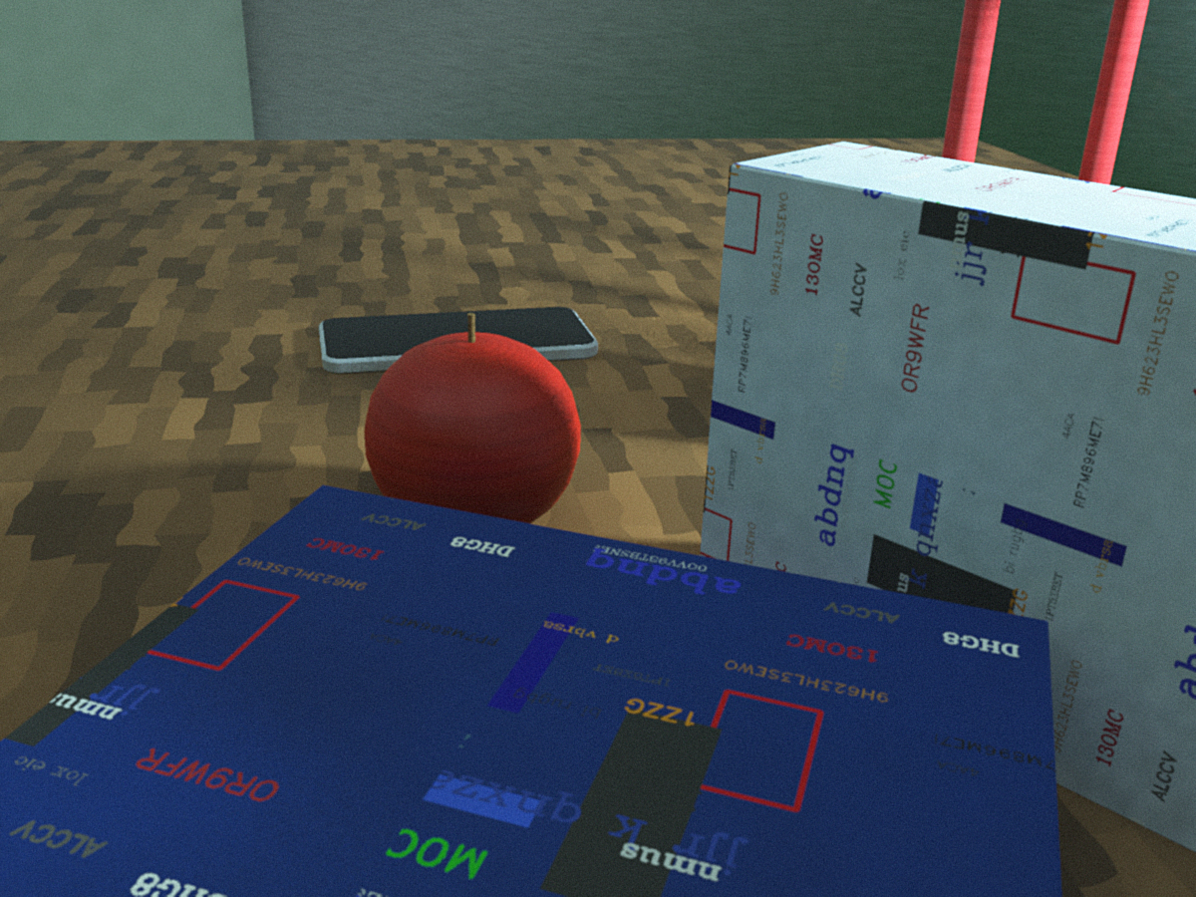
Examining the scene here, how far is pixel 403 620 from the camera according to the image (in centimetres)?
27.7

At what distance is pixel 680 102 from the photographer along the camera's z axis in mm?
3003

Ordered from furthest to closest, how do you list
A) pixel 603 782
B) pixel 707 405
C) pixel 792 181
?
pixel 707 405
pixel 792 181
pixel 603 782

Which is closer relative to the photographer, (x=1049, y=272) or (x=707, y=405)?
(x=1049, y=272)

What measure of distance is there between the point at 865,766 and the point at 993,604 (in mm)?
92

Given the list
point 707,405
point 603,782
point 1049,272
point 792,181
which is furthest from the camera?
point 707,405

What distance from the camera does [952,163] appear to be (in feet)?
1.094

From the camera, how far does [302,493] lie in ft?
1.484

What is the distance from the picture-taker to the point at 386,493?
404 millimetres

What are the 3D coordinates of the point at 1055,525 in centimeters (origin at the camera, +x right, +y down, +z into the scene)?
(11.5, 1.9, 28.8)

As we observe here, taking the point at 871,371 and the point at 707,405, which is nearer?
the point at 871,371

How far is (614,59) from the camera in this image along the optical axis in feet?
10.042

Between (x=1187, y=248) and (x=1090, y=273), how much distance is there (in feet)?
0.068

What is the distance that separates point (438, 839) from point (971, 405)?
172mm

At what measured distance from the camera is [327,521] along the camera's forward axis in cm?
32.1

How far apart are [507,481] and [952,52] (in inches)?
100.18

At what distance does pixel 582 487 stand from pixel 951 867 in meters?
0.272

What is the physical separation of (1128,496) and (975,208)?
79 millimetres

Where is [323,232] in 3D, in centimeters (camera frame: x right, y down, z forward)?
(-19.8, -15.5, 82.3)

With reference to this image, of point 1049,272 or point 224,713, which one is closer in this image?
point 224,713

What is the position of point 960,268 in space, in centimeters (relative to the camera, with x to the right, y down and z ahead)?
(9.1, -4.5, 28.5)

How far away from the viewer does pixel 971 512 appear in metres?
0.303

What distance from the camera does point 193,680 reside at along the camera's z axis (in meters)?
0.253
